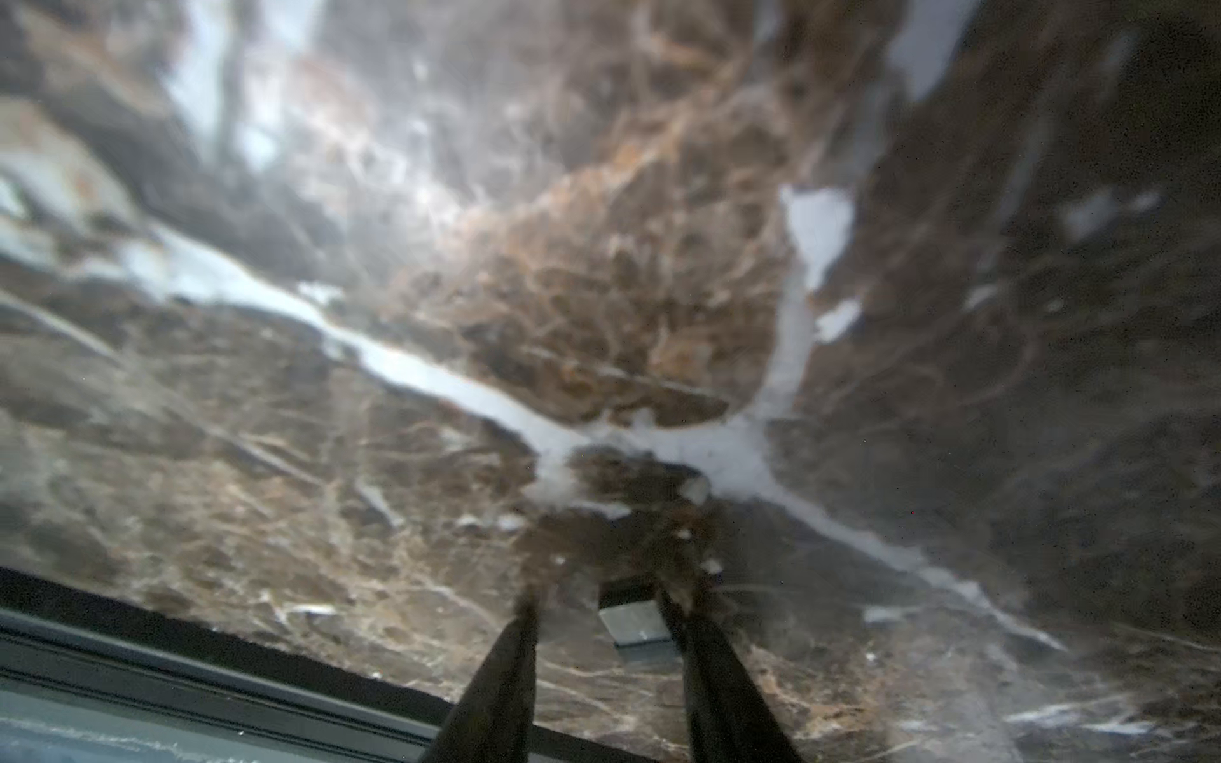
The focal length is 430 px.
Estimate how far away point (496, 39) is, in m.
0.037
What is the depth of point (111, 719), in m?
0.130
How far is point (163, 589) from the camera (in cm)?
9.3
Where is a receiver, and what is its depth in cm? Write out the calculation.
Pixel: (634, 625)
Edge pixels: (601, 621), (681, 618)
Size in the image = sqrt((681 - 601)^2 + (621 - 618)^2) = 80 px
Physical size ≈ 1.7 cm
Depth = focal length * physical size / size in the image = 430 * 1.7 / 80 = 9.1 cm
